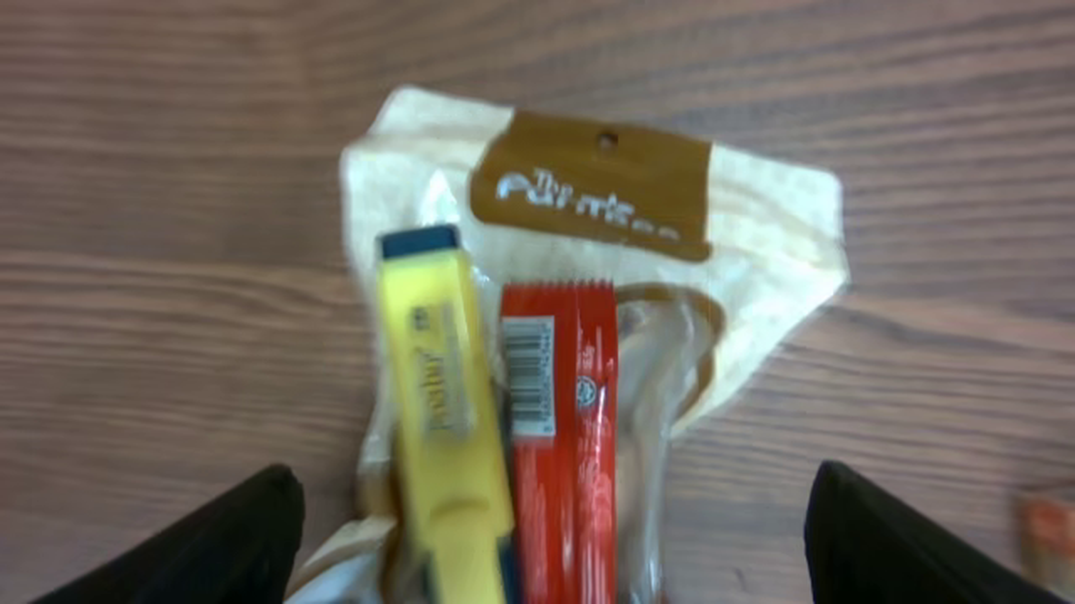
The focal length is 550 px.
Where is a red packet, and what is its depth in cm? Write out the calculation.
Pixel: (558, 317)
Edge pixels: (512, 446), (613, 441)
Apparent size = √((613 - 512)² + (446 - 441)²) = 101 px
Real size ≈ 2.8 cm
Distance = focal length × real size / apparent size = 550 × 2.8 / 101 = 15.2 cm
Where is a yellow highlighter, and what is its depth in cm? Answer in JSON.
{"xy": [454, 475], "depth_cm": 13.6}
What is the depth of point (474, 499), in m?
0.137
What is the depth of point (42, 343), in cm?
19.8
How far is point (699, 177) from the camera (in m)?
0.180
